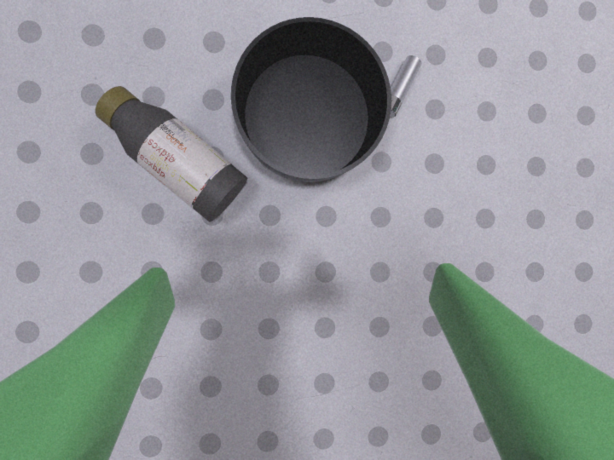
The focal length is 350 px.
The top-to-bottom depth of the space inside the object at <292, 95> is 4.2cm.
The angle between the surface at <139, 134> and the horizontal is 10°.
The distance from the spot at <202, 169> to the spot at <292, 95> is 10.2cm.
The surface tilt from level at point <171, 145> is 12°.
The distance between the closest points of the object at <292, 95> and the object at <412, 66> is 0.8cm.
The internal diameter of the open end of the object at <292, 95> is 10.9cm.
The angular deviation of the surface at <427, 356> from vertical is 90°.
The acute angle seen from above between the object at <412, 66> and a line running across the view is 63°.
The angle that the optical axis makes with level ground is 85°.
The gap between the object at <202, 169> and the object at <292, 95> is 1.6cm.
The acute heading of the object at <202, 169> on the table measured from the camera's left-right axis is 40°.
